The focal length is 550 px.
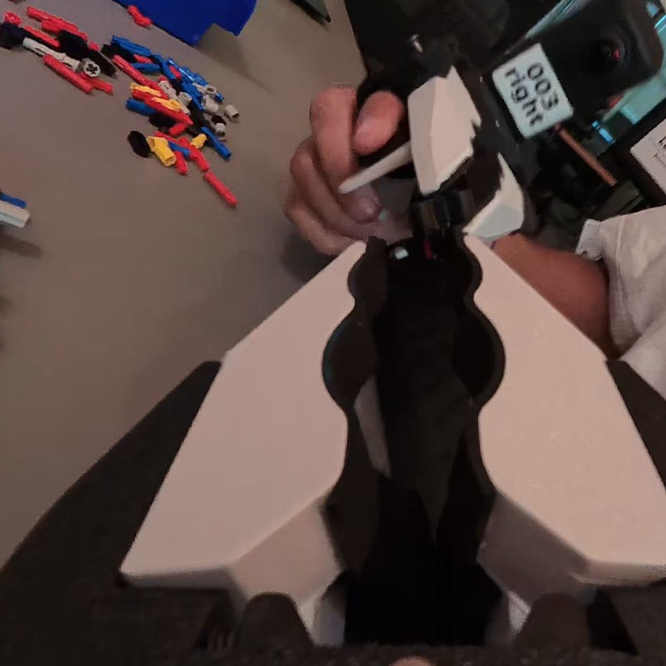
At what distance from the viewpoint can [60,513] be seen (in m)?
0.078

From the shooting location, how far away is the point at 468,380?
108 millimetres

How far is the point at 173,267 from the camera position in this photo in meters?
0.258

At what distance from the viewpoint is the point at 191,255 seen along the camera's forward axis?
0.272 m

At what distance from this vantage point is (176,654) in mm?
61

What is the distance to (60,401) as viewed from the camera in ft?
0.620

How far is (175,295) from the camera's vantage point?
247 millimetres
